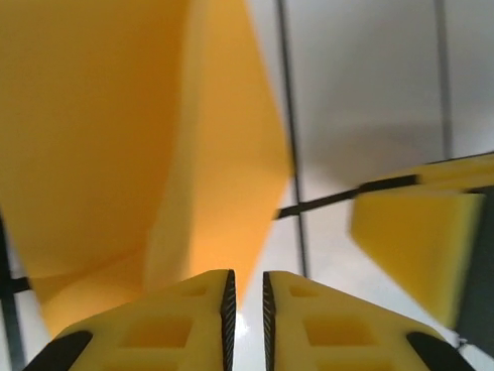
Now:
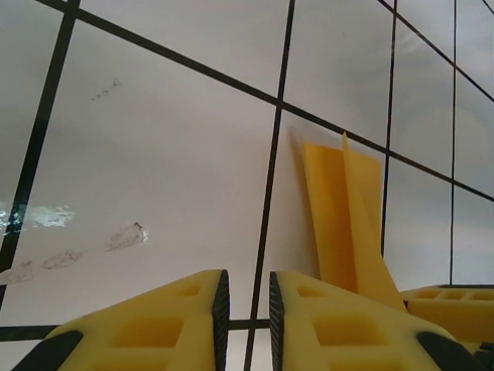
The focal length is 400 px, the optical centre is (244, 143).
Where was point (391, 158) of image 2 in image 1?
[309, 213]
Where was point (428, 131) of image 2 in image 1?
[389, 119]
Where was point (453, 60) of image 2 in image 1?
out of view
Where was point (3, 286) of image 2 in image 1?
out of view
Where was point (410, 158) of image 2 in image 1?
[354, 186]
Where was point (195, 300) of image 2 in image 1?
on the gripper
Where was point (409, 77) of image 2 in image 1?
[332, 49]
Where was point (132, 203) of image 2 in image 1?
out of view
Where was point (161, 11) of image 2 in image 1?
out of view
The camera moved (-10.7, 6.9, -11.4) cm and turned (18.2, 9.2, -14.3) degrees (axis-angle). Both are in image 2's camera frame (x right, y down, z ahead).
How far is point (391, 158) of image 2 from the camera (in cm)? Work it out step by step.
Match in image 1: (309, 213)
Lens distortion: small
With the camera's turn undone = (309, 213) rotated by (-18.2, -9.2, 14.3) degrees = (210, 362)
Parallax in y = 362 - 158 = 204 px
Pixels from centre = 362 - 143 = 219 px
Depth = (focal length * move down - pixels from centre * move ahead) / parallax = (400 * 6.9 - 219 * (-11.4)) / 204 = (2760 - (-2496.6)) / 204 = 5256.6 / 204 = 25.8 cm
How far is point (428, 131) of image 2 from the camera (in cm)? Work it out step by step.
Match in image 1: (389, 119)
Lens distortion: small
With the camera's turn undone = (389, 119) rotated by (-18.2, -9.2, 14.3) degrees = (310, 275)
Parallax in y = 275 - 131 = 144 px
Pixels from centre = 275 - 143 = 132 px
Depth = (focal length * move down - pixels from centre * move ahead) / parallax = (400 * 6.9 - 132 * (-11.4)) / 144 = (2760 - (-1504.8)) / 144 = 4264.8 / 144 = 29.6 cm
